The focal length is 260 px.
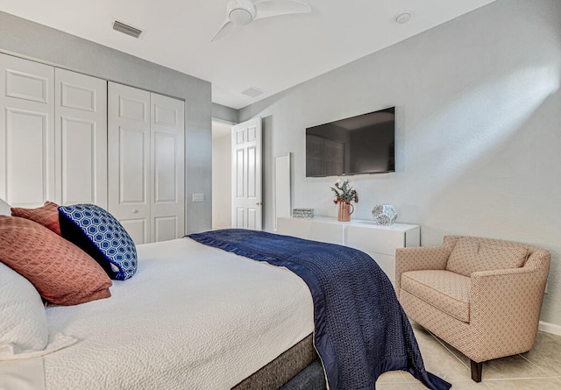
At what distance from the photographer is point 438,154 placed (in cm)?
263

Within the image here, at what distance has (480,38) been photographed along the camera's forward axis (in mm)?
2389

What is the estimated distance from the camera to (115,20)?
8.42 feet

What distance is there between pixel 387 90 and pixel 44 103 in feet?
12.2

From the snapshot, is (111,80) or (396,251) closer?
(396,251)

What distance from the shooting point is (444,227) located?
2580mm

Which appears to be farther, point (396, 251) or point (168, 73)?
point (168, 73)

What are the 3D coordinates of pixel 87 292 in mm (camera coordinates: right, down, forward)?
(-670, 337, 897)

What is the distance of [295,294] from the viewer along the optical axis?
1.07 meters

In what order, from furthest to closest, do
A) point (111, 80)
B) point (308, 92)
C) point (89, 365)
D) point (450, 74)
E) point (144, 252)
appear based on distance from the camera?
point (308, 92) > point (111, 80) > point (450, 74) > point (144, 252) > point (89, 365)

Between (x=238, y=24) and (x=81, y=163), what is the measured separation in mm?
2261

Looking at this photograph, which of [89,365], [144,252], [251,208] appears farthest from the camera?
[251,208]

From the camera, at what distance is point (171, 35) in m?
2.79

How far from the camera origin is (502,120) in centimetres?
226

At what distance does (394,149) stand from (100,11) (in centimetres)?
327

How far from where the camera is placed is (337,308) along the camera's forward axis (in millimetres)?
1163

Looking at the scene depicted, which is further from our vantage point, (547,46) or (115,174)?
(115,174)

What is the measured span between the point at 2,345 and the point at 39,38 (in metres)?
3.38

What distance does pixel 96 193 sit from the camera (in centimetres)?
297

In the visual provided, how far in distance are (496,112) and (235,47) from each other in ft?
8.97

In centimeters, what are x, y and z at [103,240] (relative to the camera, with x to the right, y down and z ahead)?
(-78, 20, 114)

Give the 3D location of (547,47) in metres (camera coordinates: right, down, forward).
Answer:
(2.14, -1.18, 2.08)

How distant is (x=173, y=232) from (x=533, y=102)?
4.04 m
